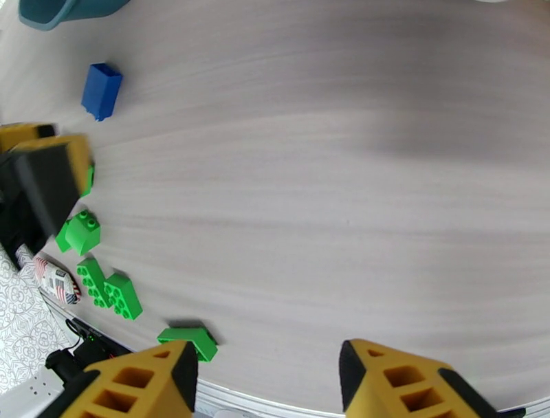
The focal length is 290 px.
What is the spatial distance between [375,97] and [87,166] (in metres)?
0.178

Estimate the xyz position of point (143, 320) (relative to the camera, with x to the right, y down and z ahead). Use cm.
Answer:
(-15.7, 13.1, 31.0)

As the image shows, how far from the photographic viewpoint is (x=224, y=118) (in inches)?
6.60

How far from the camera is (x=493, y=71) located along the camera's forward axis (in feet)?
0.320

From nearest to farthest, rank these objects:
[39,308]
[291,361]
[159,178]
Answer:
[159,178], [291,361], [39,308]

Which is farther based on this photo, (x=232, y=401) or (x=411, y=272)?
(x=232, y=401)

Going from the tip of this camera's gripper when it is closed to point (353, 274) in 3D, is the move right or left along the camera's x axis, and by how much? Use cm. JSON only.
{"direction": "right", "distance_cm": 5.0}

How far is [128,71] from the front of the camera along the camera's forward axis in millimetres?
179

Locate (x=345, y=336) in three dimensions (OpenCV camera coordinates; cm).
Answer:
(5.6, 9.4, 20.1)

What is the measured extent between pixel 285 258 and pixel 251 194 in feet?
0.156

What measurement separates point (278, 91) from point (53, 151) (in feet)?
0.430

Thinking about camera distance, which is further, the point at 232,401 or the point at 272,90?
the point at 232,401

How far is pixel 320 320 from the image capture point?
0.203 m

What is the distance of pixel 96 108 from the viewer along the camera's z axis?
183mm

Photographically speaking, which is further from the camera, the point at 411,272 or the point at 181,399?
the point at 411,272

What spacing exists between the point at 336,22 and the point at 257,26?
0.146ft

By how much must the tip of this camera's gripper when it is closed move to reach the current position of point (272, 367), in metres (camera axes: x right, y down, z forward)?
(-0.001, 0.100, 0.161)

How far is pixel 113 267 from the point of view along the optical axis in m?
0.289

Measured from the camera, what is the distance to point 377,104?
0.435ft

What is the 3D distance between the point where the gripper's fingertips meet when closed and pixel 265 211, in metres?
0.106

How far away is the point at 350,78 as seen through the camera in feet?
0.433

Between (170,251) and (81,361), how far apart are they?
1.212 ft

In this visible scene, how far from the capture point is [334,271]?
0.597 feet

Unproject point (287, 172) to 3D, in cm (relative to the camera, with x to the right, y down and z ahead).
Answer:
(0.9, -2.3, 16.7)

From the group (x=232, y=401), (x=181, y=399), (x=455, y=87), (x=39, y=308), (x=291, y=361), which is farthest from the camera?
(x=39, y=308)

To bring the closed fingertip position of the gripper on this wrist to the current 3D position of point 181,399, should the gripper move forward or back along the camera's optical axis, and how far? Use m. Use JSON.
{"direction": "back", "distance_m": 0.020}

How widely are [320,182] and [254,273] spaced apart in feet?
0.282
